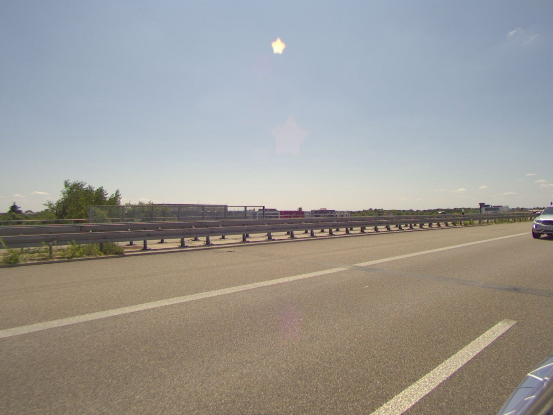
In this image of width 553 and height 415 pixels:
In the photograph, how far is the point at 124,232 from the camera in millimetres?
10346

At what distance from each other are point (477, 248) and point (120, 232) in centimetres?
1169

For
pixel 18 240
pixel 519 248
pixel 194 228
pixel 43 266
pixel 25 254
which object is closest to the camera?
pixel 43 266

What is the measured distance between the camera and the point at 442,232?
18.9 meters

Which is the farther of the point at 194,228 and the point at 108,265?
the point at 194,228

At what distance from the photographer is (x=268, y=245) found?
12.6 metres

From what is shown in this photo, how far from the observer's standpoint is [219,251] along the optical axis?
10.8 metres

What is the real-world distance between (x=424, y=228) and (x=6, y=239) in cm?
2006

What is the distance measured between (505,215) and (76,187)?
7674cm

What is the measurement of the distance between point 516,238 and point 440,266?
1004 centimetres

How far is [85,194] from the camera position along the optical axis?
6961 centimetres

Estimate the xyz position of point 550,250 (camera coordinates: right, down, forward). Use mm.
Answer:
(8850, 1348, 11511)

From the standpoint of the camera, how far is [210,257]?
9655 mm

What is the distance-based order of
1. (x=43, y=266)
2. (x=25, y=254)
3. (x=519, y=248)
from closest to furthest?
1. (x=43, y=266)
2. (x=25, y=254)
3. (x=519, y=248)

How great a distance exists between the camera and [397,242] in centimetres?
1385

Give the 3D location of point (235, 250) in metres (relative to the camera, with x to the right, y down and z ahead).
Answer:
(-1.34, 1.33, 11.17)

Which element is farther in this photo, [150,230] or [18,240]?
[150,230]

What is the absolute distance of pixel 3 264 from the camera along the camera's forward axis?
795cm

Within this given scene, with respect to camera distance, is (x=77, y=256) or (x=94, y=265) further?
(x=77, y=256)

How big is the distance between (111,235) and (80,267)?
2360 mm

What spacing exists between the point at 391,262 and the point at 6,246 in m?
9.76

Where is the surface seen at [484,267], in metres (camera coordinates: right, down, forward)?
(4.92, 1.36, 8.37)

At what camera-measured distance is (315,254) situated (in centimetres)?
1025
